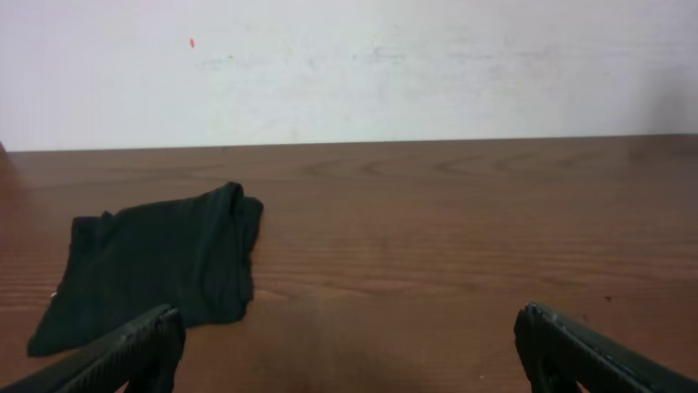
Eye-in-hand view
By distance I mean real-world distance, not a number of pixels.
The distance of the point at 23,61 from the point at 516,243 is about 72.9 cm.
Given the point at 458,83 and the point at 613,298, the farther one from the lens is the point at 458,83.
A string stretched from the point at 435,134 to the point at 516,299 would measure 34.7 cm.
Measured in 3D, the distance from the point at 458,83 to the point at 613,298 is 37.0 cm.
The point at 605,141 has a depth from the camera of 61.2 cm.
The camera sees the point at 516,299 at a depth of 31.4 cm.
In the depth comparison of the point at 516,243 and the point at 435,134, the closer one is the point at 516,243.
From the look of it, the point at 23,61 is 52.5 cm from the camera.
